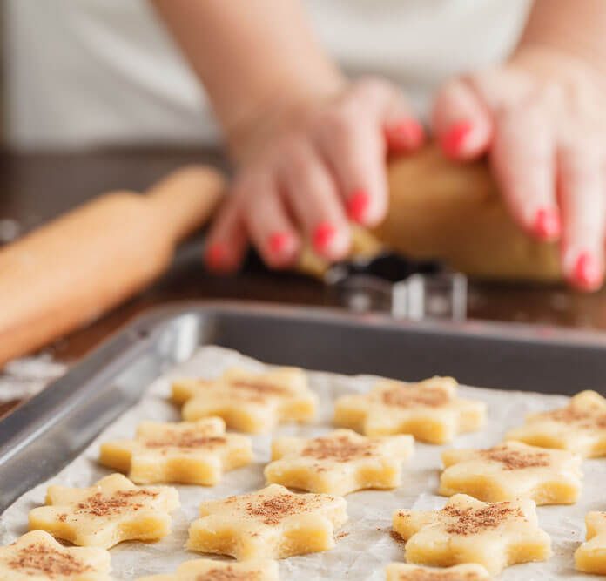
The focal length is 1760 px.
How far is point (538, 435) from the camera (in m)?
0.675
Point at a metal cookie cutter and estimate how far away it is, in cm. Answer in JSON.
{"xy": [399, 288], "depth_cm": 81.7}
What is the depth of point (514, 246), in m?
0.869
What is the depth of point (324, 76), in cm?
97.8
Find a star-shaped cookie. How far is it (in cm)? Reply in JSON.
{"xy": [474, 534], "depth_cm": 58.9}
